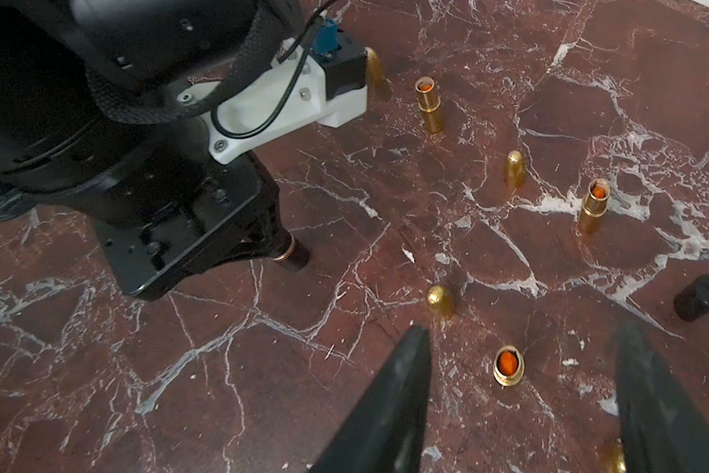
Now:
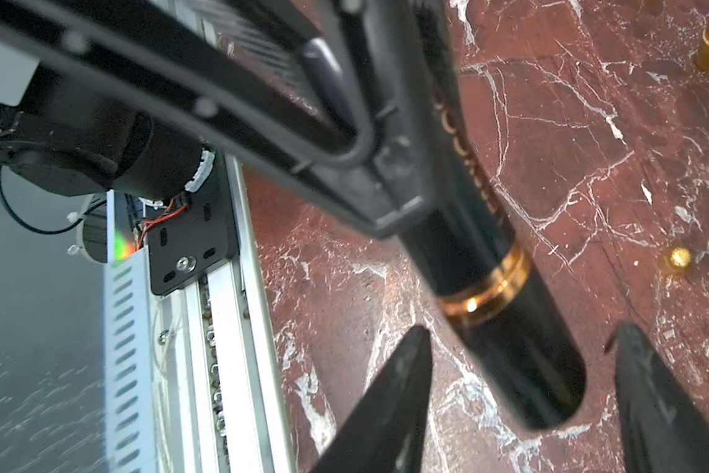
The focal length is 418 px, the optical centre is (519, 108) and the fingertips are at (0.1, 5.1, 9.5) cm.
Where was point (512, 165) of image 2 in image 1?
[270, 287]
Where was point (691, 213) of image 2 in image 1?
[449, 255]
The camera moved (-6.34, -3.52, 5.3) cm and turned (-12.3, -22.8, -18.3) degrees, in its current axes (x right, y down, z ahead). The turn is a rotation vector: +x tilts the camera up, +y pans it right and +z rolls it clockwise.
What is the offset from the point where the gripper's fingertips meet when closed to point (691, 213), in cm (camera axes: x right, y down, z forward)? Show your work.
In image 1: (449, 255)
Lens distortion: small
With the camera's turn undone = (449, 255) rotated by (12.3, 22.8, 18.3) degrees = (588, 158)
Parallax in x = 588 - 691 = -103 px
Pixels from centre = 588 - 519 = 69 px
Depth = (focal length * move right - pixels from centre * move ahead) / parallax = (418 * (-6.34) - 69 * 5.3) / (-103) = (-2650.12 - 365.7) / (-103) = -3015.82 / (-103) = 29.3 cm
Right of the camera ≈ 12.1 cm
Down from the camera ≈ 6.9 cm
Offset = (right, down, depth) - fingertips = (12.1, 6.9, 29.3) - (0.1, 5.1, 9.5) = (12.0, 1.8, 19.8) cm
Between the fingers? no
